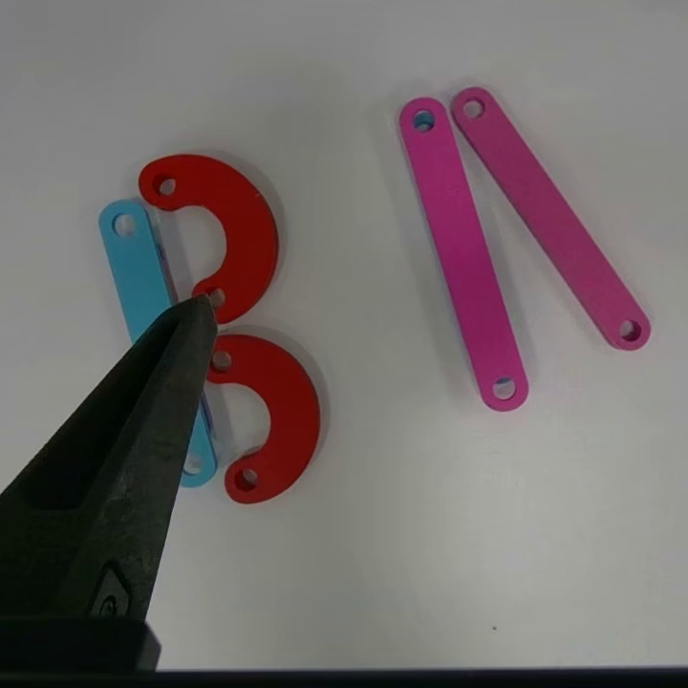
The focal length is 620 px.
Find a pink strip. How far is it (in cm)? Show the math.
Position in the image: (438, 170)
Edges: (416, 98), (510, 409)
Span in pixels = √((510 - 416)² + (409 - 98)²) = 325 px
True span ≈ 13.3 cm
Depth = focal length · true span / span in pixels = 620 · 13.3 / 325 = 25.4 cm
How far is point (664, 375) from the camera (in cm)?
26.3
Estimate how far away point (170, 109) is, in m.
0.260
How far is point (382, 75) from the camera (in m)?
0.259
